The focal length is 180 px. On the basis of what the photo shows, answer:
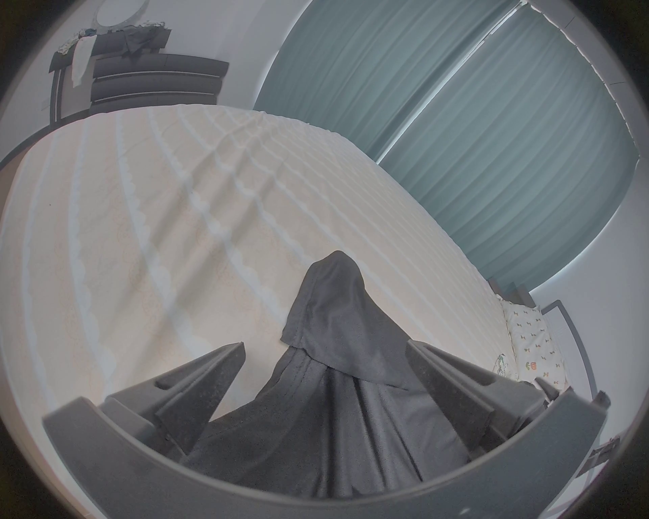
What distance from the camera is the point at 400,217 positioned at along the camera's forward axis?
0.560 m

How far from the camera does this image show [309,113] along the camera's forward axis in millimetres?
1352

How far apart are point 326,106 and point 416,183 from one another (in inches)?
40.72

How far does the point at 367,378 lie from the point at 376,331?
0.175 ft

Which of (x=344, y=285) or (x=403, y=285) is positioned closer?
(x=344, y=285)

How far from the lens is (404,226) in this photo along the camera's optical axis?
51.8cm

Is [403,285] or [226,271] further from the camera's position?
[403,285]

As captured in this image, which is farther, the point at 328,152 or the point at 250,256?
the point at 328,152

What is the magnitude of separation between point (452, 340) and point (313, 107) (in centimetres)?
190.0

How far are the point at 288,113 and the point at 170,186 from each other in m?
1.886

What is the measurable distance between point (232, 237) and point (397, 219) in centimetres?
48.5

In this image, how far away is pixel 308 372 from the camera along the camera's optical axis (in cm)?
13.1

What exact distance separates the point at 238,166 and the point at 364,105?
1.447 m

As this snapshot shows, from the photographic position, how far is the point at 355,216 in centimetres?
37.0

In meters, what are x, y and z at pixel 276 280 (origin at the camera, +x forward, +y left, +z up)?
(0.182, 0.050, -0.023)

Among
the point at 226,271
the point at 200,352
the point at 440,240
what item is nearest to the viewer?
the point at 200,352

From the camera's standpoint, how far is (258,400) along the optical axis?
0.099 meters

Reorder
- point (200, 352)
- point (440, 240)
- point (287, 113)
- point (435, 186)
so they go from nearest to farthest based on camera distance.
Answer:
point (200, 352)
point (440, 240)
point (435, 186)
point (287, 113)

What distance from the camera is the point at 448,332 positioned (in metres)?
0.308

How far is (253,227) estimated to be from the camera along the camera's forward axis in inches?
8.08

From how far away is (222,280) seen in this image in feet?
0.490

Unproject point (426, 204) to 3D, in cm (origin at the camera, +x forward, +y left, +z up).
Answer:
(124.9, -82.7, 43.7)

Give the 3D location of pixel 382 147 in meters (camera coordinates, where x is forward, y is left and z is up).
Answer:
(1.199, -0.466, 0.875)
